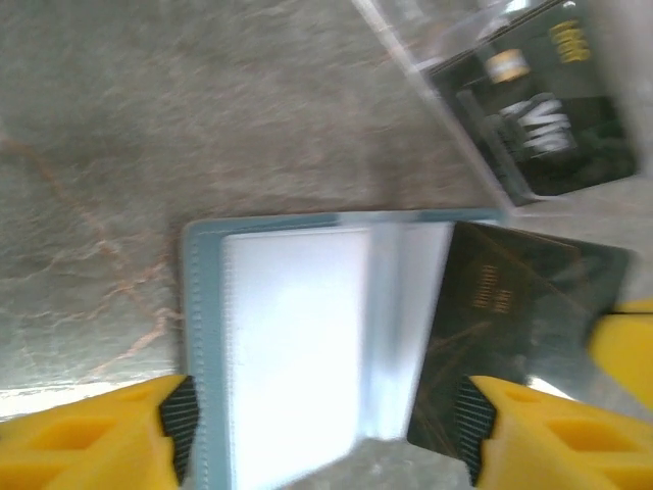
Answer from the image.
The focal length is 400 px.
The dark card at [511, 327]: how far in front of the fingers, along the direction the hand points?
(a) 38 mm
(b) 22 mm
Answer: a
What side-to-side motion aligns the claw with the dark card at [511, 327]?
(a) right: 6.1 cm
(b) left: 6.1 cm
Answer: a
